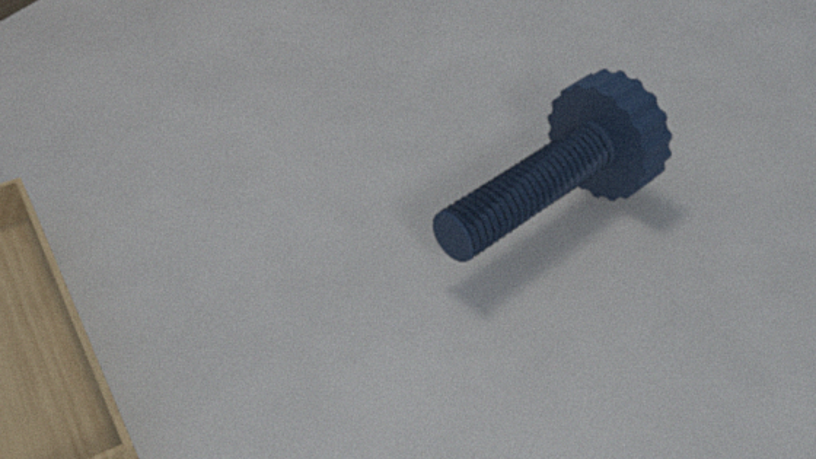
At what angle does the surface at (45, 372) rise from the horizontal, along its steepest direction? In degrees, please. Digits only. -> 0
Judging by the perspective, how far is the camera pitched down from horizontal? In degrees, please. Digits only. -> 40
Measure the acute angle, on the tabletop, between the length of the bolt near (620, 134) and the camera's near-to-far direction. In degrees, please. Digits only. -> 50
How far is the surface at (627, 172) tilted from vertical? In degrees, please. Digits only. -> 0
